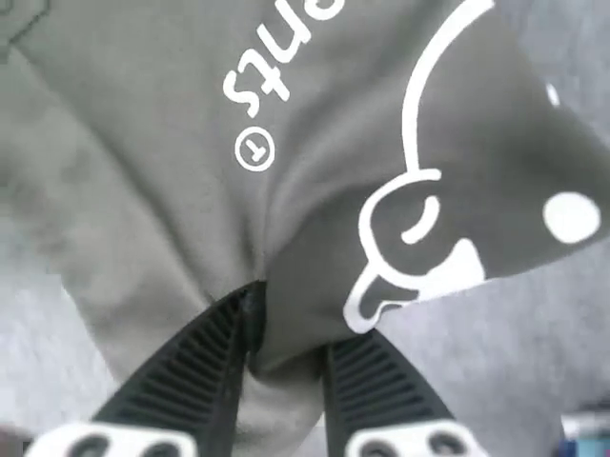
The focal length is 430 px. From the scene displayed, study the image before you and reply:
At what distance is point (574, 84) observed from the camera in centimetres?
14.9

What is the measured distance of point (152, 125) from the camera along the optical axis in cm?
16.1

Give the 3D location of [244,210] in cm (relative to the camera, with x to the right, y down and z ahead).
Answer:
(-2.7, -0.7, 16.6)

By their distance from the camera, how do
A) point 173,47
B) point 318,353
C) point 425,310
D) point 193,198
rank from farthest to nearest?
point 425,310 > point 193,198 > point 173,47 > point 318,353

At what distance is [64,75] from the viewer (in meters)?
0.156

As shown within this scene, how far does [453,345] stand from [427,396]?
0.135m

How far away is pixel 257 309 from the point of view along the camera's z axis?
0.396ft

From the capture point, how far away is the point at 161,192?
6.72 inches

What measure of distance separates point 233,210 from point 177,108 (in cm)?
4.3

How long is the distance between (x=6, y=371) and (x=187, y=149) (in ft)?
0.565

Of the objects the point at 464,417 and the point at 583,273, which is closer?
the point at 583,273

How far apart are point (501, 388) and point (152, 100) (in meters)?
0.216

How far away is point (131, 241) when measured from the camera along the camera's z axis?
17.9cm

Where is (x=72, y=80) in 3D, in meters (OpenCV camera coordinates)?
(-0.088, -0.054, 0.157)

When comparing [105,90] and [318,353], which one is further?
[105,90]

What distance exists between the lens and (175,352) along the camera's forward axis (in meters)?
0.098

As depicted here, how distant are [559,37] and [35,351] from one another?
0.886 feet

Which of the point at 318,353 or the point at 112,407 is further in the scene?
the point at 318,353

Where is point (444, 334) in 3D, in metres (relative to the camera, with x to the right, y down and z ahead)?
(0.063, 0.051, 0.209)

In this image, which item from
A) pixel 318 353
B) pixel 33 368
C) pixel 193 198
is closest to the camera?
pixel 318 353

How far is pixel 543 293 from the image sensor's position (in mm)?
195

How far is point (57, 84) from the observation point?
0.518 feet

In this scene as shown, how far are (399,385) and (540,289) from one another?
13.3 centimetres
